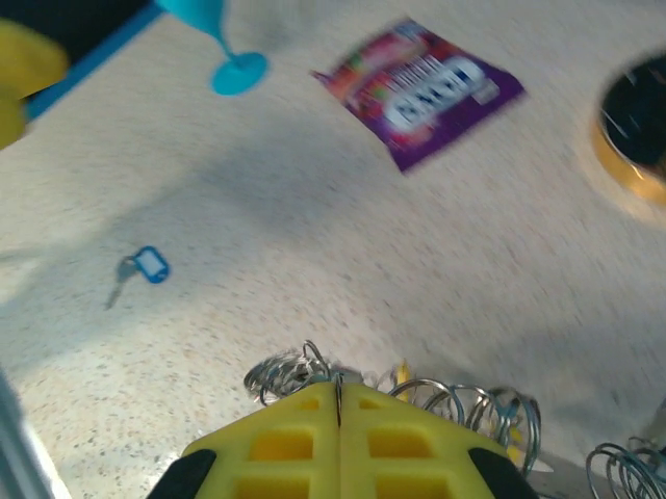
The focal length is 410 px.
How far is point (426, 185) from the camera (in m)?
0.346
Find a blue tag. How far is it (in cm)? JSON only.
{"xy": [151, 264], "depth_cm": 38.0}
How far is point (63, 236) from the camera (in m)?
0.431
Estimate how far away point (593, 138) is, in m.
0.320
